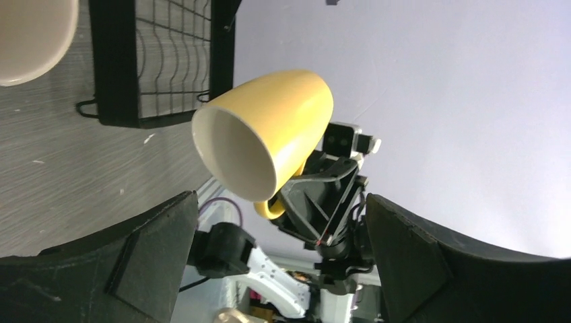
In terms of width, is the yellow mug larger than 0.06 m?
yes
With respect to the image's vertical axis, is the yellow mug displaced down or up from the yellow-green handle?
up
